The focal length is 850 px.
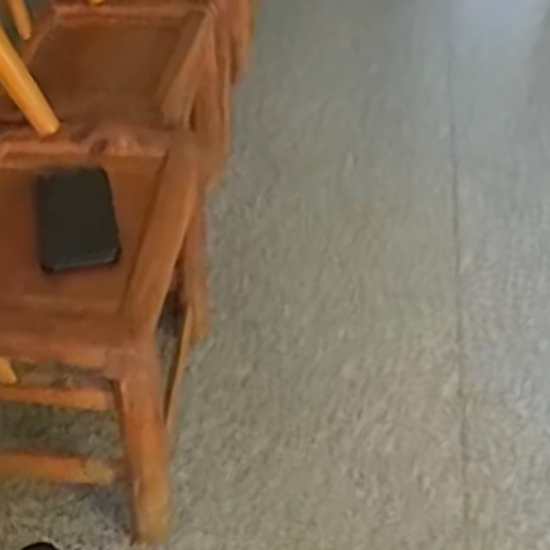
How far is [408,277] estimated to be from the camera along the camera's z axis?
4.183ft

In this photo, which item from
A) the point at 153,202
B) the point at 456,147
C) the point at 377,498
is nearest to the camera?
the point at 153,202

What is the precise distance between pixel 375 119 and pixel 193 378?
2.311 ft

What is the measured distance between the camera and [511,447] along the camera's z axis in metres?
1.058

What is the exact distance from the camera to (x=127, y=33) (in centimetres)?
114.1

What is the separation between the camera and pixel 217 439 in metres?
1.014

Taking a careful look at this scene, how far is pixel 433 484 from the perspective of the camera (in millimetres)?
996

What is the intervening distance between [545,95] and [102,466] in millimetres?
1249

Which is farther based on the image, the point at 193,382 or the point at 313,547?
the point at 193,382

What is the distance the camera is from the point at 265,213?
1308mm

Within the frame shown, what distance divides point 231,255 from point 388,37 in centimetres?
77.1

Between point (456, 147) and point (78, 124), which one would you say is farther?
point (456, 147)

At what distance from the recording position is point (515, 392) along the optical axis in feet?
3.688

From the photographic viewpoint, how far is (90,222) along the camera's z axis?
909 millimetres

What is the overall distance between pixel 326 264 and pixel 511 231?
1.012 ft

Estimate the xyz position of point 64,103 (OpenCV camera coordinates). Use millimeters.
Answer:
(-244, -198, 981)

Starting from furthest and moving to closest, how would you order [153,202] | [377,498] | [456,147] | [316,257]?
1. [456,147]
2. [316,257]
3. [377,498]
4. [153,202]

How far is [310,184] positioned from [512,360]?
0.438 metres

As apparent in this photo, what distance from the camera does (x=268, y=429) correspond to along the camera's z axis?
103.6 centimetres

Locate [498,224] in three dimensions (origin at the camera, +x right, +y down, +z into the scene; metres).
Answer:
(0.337, -0.073, 1.381)

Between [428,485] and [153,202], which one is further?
[428,485]

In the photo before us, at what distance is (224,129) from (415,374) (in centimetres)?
47.5

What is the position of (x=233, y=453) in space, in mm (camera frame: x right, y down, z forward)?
(-49, 213, 1003)
